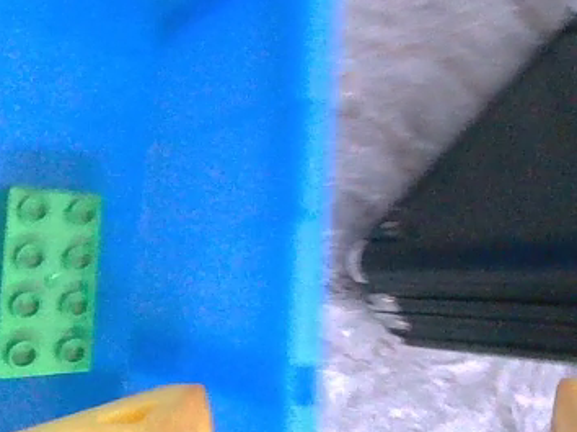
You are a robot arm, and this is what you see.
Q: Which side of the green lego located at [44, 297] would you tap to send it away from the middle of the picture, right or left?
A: right
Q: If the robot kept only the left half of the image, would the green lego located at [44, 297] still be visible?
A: yes
